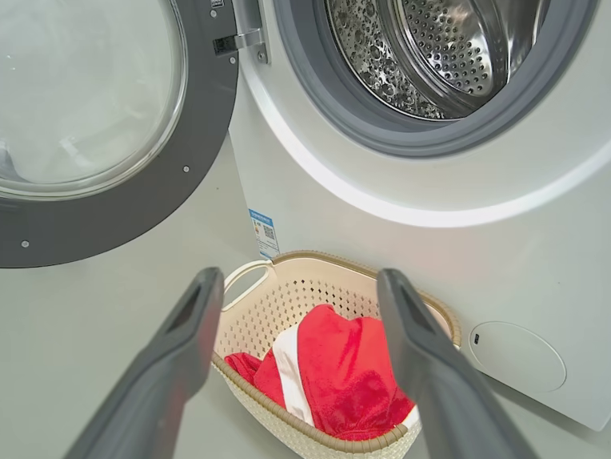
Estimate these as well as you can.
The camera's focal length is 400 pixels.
- What's the camera's distance to pixel (63, 323)?
- 27 inches.
- What's the camera's distance to pixel (171, 179)?
- 18 inches.
- What's the camera's distance to pixel (50, 347)?
- 25 inches.
- What's the camera's distance to pixel (112, 354)?
- 24 inches.
- What's the camera's distance to pixel (568, 383)?
- 16 inches.
- What's the camera's distance to pixel (183, 380)?
- 3 inches.
- Give an estimate of the distance between pixel (183, 380) and pixel (112, 354).
- 25 inches.
- Guess how far pixel (186, 65) is from the lens.
- 16 inches.
